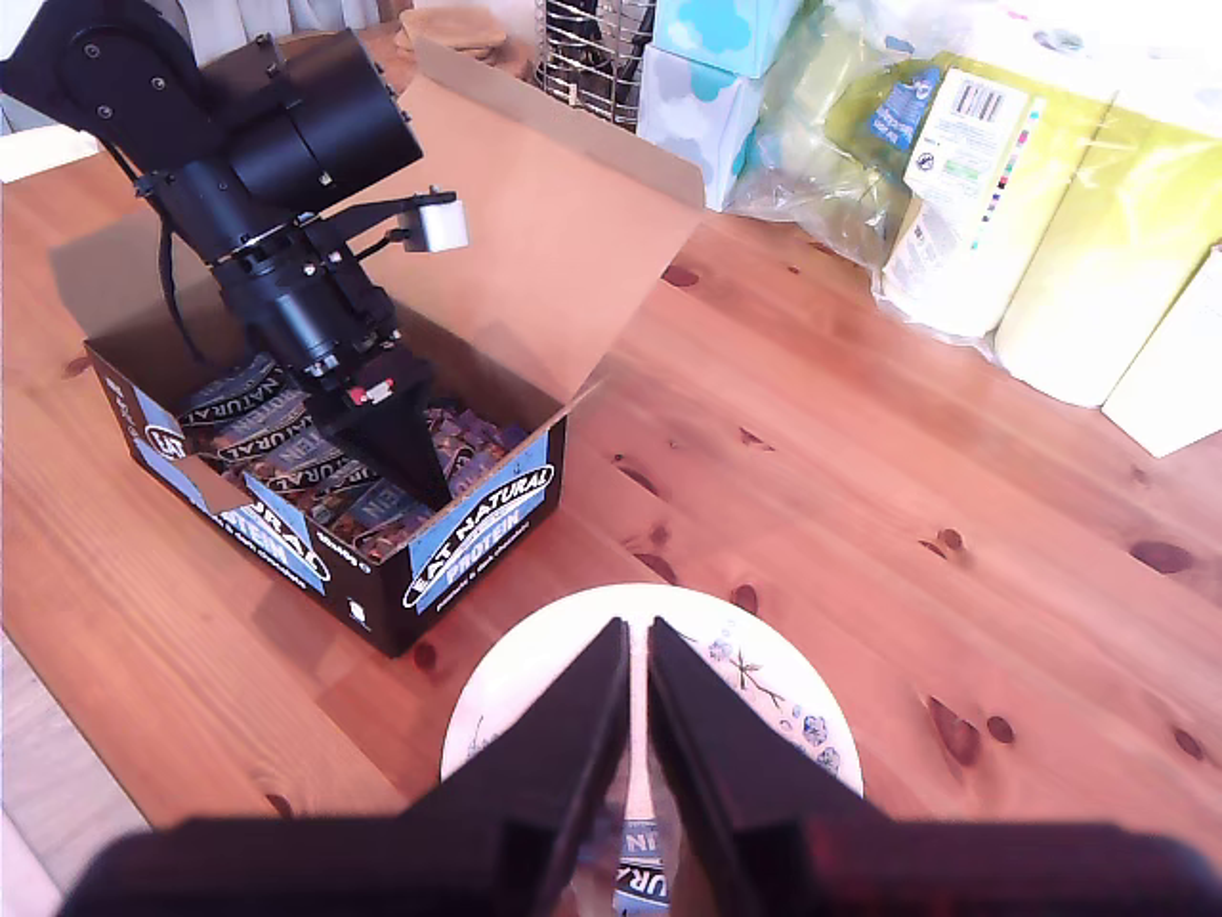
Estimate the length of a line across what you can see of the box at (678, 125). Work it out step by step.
Actual span ≈ 10.1 cm
Edge pixels: (640, 112), (745, 148)
Apparent span = √((745 - 640)² + (148 - 112)²) = 111 px
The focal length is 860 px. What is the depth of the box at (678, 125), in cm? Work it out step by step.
Depth = focal length · actual span / apparent span = 860 · 10.1 / 111 = 78.3 cm
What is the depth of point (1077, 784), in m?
0.45
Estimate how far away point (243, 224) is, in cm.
37.1
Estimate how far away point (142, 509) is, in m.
0.51
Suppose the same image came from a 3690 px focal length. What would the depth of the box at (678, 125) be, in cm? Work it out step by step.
Depth = focal length · actual span / apparent span = 3690 · 10.1 / 111 = 335.8 cm
